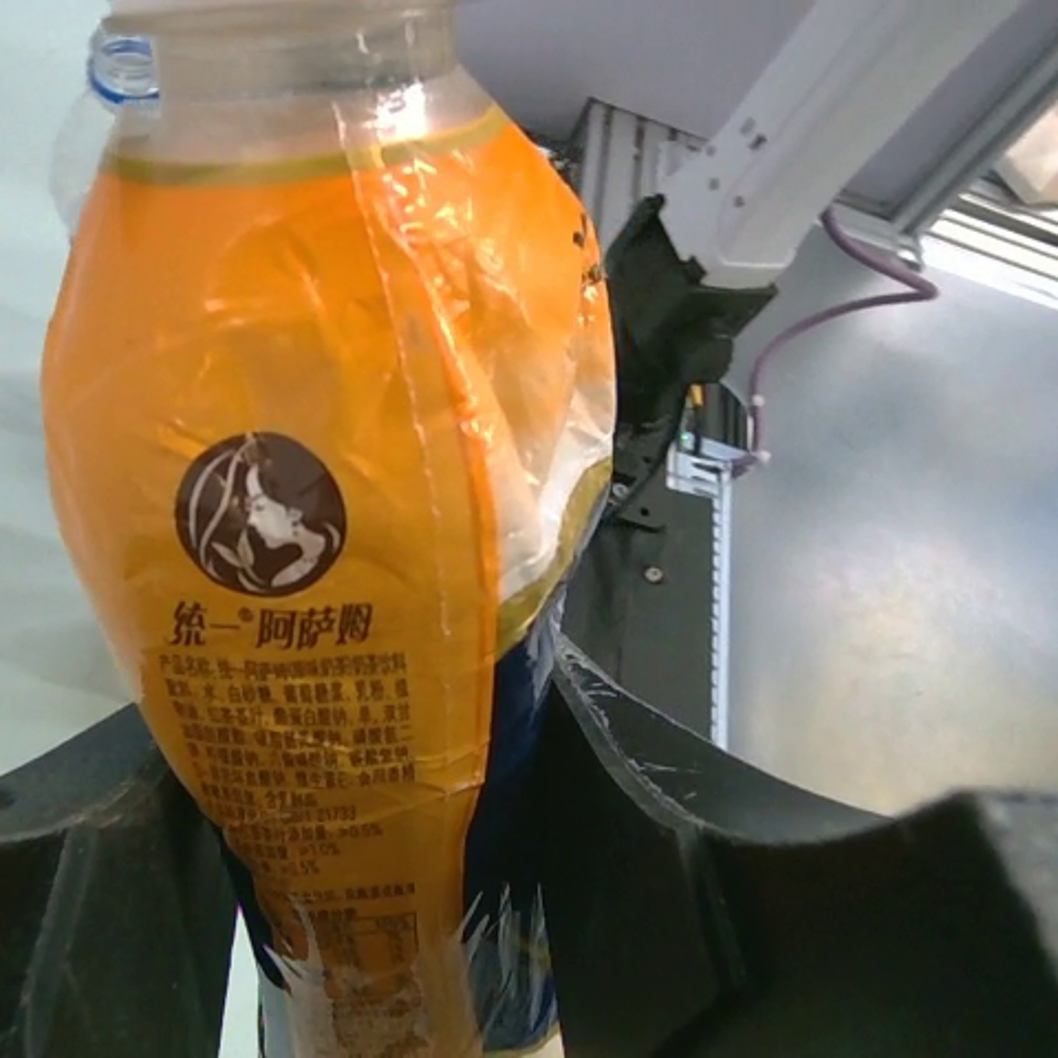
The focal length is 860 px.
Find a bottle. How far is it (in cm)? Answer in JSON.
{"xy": [331, 395], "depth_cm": 7.1}
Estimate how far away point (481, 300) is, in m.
0.075
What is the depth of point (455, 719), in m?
0.084
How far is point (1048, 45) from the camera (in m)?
0.625
